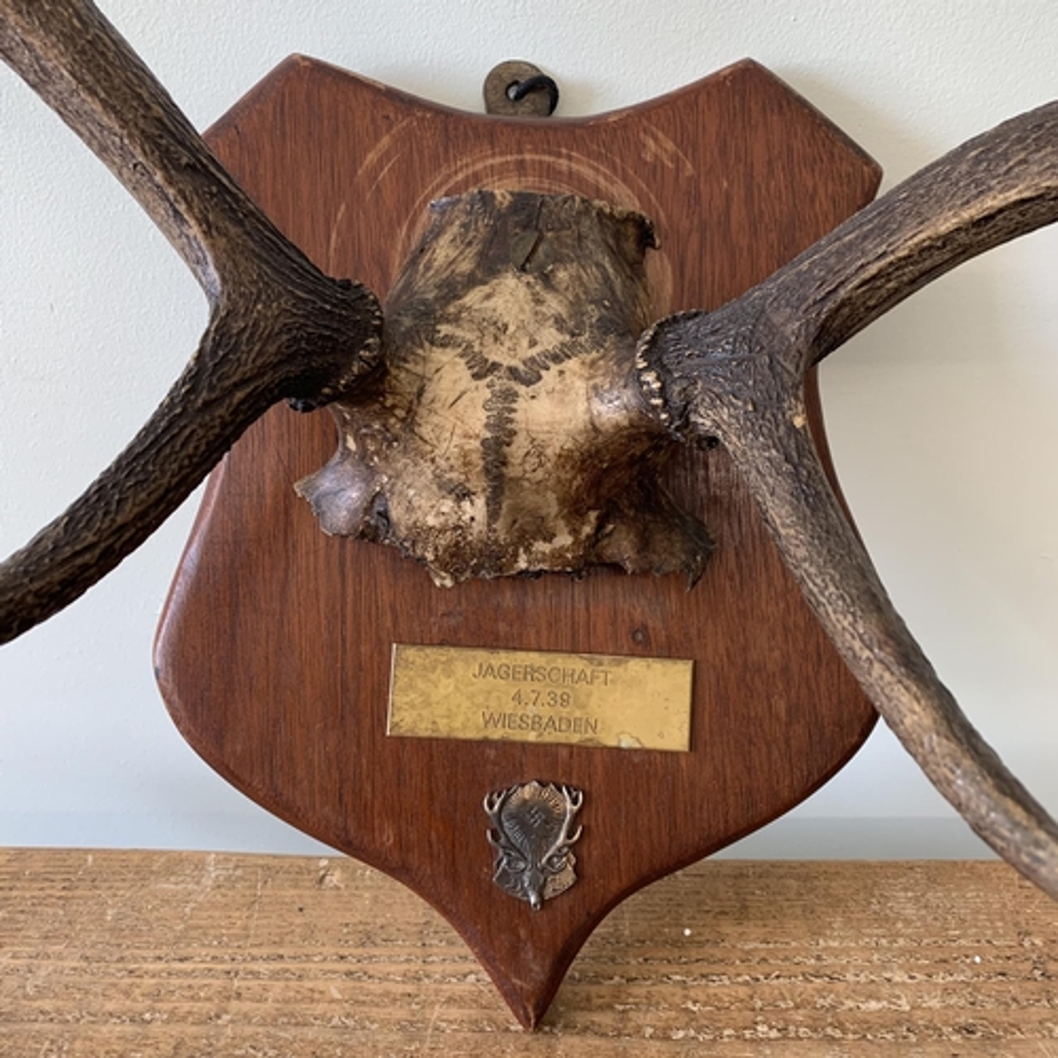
| the metal stag emblem badge max extent | 44 millimetres |
| physical length of the brass nameplate | 103 millimetres |
| object width the metal stag emblem badge | 30 millimetres |
| real length of the wooden shield plaque located at column 352, row 599 | 307 millimetres |
| grip width for the metal hanging hook | 27 millimetres |
